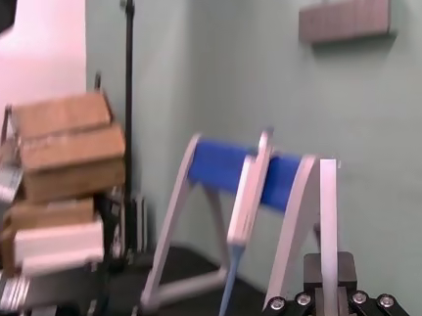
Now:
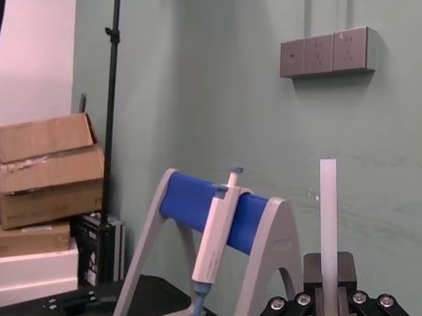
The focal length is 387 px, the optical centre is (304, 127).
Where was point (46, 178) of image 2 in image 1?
[68, 154]
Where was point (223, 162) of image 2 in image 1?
[245, 130]
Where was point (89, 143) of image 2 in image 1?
[107, 120]
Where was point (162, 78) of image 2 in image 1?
[176, 52]
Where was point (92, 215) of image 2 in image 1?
[113, 191]
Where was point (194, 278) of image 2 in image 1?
[229, 239]
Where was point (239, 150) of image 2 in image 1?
[258, 120]
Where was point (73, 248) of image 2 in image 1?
[98, 221]
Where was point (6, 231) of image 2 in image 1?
[33, 205]
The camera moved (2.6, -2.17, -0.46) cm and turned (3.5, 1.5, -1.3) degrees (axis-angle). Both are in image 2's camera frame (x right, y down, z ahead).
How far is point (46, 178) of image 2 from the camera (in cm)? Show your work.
Match in image 1: (68, 154)
Lens distortion: small
With the camera's turn undone = (68, 154) rotated by (-3.5, -1.5, 1.3) degrees = (52, 173)
Parallax in x = 52 - 46 = 6 px, too small to triangulate
Depth by eye ≈ 159.4 cm
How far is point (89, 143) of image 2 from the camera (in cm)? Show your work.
Match in image 1: (107, 120)
Lens distortion: small
With the camera's turn undone = (107, 120) rotated by (-3.5, -1.5, 1.3) degrees = (94, 139)
Parallax in x = 94 - 89 = 5 px, too small to triangulate
Depth by eye ≈ 172.5 cm
